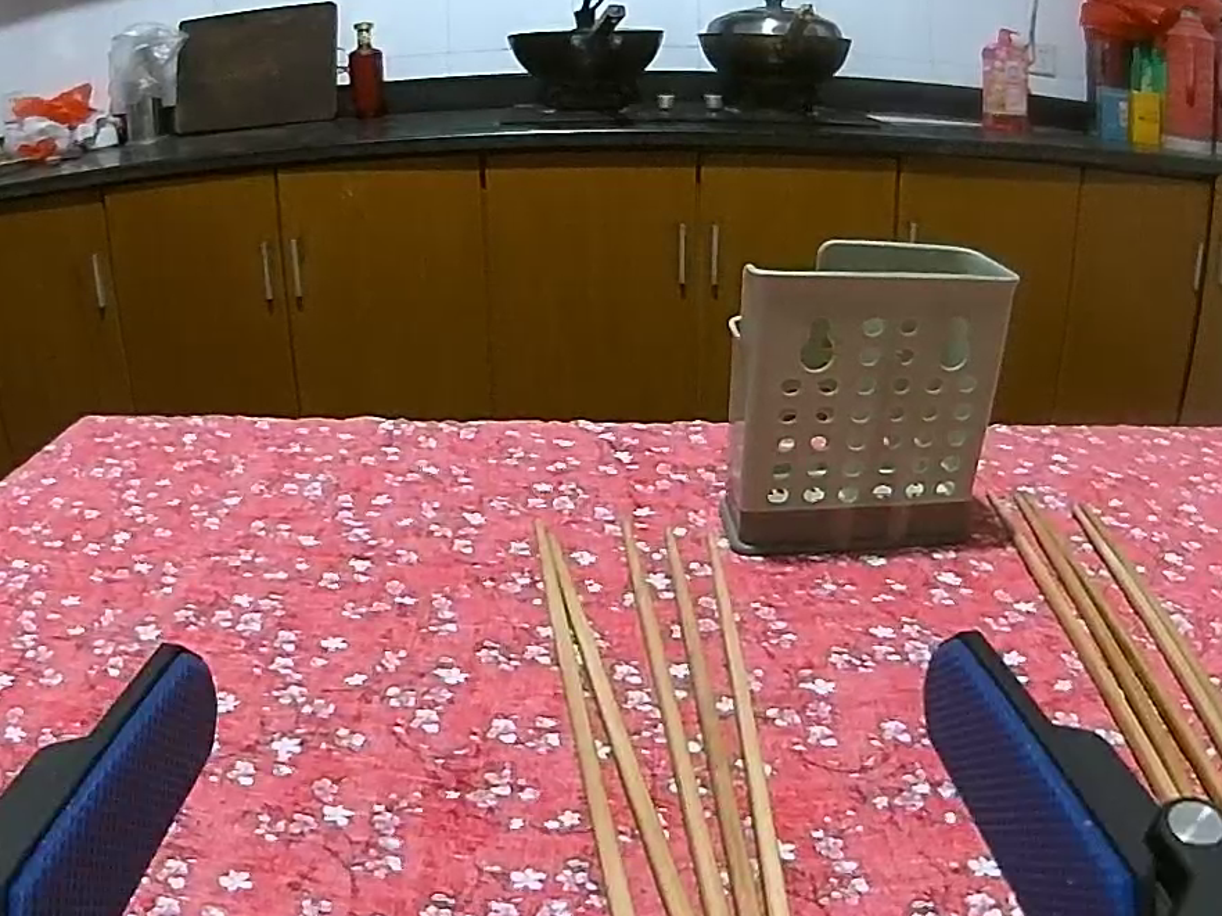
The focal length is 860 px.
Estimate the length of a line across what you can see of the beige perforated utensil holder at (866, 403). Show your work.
Real size ≈ 15.7 cm
Edge pixels: (862, 551), (879, 242)
Size in pixels = sqrt((879 - 862)^2 + (551 - 242)^2) = 309 px
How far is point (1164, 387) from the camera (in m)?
1.601
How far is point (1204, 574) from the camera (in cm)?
36.0
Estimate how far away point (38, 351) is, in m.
1.557
